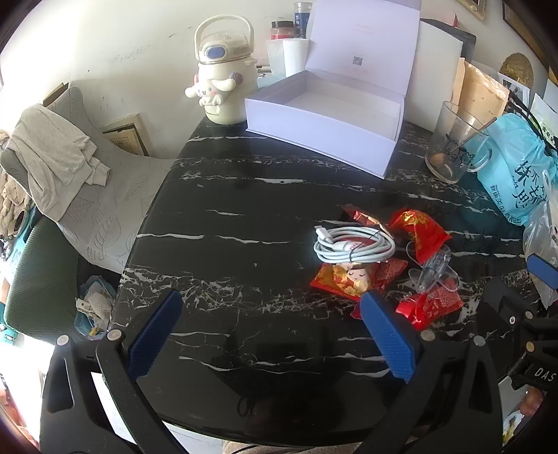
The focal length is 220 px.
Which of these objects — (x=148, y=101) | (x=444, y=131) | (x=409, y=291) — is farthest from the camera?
(x=148, y=101)

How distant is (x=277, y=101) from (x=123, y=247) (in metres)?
0.571

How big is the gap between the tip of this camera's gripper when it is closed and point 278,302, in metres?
0.052

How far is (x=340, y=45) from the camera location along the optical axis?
31.0 centimetres

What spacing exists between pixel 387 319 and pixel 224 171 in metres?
0.248

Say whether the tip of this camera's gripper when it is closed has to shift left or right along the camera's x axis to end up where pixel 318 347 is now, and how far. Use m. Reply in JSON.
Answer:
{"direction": "right", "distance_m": 0.038}

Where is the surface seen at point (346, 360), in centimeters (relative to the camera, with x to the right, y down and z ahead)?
(6.0, 10.9, 13.9)

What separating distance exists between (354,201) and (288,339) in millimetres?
162

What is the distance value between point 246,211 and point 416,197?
21.8cm

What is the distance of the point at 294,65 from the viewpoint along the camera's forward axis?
0.377 m

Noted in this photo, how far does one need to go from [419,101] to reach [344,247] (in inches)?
15.37

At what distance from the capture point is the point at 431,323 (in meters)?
0.144

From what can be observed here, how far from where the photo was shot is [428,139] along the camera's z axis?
1.049ft

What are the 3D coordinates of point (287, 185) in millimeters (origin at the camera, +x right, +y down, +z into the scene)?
(18, -45, 248)

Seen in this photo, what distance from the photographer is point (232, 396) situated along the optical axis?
12.6 centimetres

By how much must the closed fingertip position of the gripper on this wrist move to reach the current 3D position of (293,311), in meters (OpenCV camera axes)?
(0.018, 0.037, 0.037)

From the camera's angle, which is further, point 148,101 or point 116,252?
point 148,101

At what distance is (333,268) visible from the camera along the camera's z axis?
171mm

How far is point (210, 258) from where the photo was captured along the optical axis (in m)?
0.198

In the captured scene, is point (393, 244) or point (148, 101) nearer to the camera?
point (393, 244)

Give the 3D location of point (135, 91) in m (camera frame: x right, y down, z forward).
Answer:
(-0.523, -0.506, 0.576)

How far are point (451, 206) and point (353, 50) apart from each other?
0.349 metres

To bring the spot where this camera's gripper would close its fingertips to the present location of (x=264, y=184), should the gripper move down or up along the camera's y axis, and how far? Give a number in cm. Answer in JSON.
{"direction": "up", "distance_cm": 8.2}

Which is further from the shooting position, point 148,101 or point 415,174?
point 148,101

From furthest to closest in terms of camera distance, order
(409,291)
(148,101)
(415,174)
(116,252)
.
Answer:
(148,101) → (116,252) → (415,174) → (409,291)

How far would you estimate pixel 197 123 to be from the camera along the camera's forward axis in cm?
71.2

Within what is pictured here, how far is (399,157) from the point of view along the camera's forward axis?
0.280m
